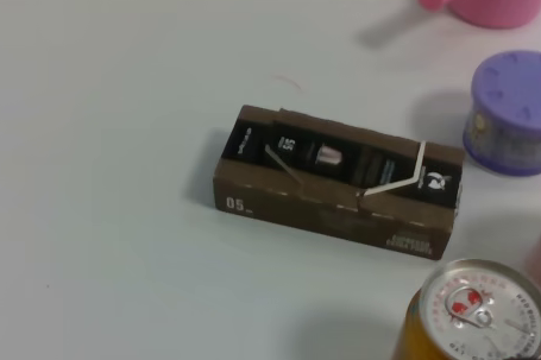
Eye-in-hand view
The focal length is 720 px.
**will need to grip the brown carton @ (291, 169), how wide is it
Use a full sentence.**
The width of the brown carton @ (291, 169) is 8 cm.

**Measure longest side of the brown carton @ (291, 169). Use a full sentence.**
Based on the photo, the length of the brown carton @ (291, 169) is estimated at 15 cm.

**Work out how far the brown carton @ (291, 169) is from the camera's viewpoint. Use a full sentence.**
The scene depth at the brown carton @ (291, 169) is 47 cm.

